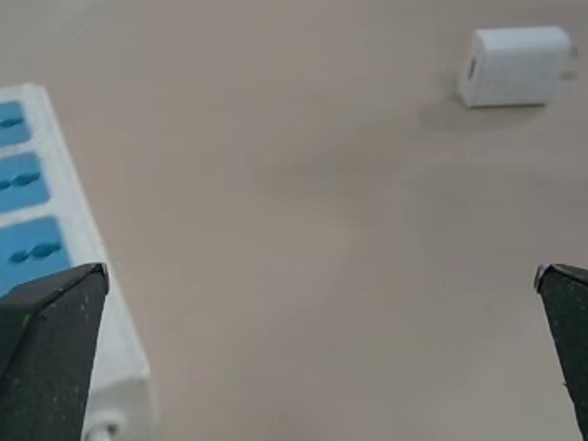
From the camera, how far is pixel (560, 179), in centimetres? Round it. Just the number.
31

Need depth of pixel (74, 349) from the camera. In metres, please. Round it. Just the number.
0.09

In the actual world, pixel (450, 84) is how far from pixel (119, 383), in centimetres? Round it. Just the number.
27

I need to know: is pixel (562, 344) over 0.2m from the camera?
nope

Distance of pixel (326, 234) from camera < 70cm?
yep

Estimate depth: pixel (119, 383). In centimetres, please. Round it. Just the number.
18

